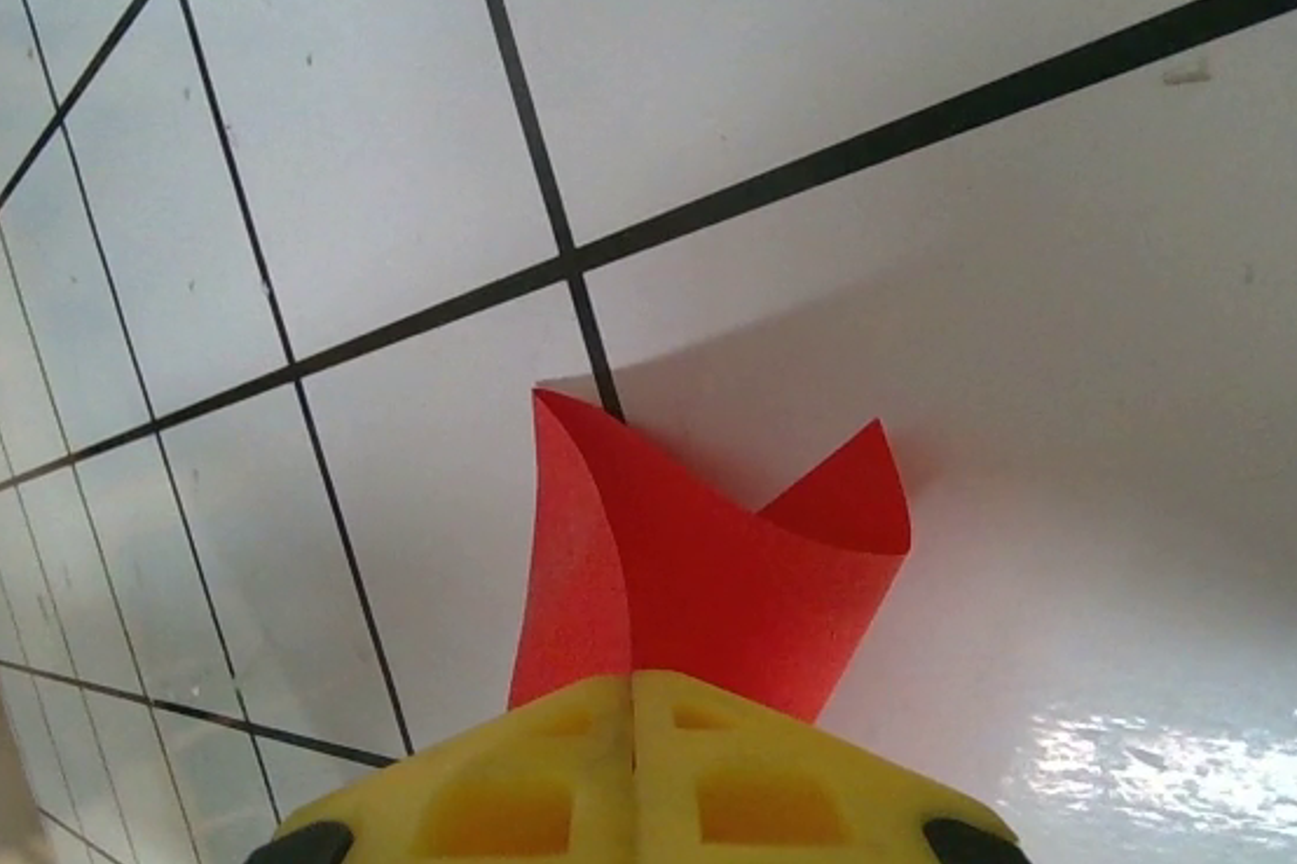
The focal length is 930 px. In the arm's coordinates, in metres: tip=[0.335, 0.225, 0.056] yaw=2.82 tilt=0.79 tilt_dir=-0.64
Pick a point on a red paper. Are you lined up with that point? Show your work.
Red paper: at (654, 572)
Spot straight below the gripper: (786, 622)
Offset right in the image ≈ -0.014 m
Offset up in the image ≈ 0.005 m
Image right, in the arm's axes = (cos(yaw), sin(yaw)) = (cos(2.82), sin(2.82)) = (-0.949, 0.316)
Image up, in the arm's axes = (-sin(yaw), cos(yaw)) = (-0.316, -0.949)
Move = offset right × image right + offset up × image up = -0.014 × (-0.949, 0.316) + 0.005 × (-0.316, -0.949) = (0.012, -0.009) m
Goal = tip + move = (0.335, 0.225) + (0.012, -0.009) = (0.347, 0.216) m
Length of the move = √(0.012² + (-0.009)²) = 0.015 m
Lined up (within 0.02 m)? 0.015 < 0.02, so yes
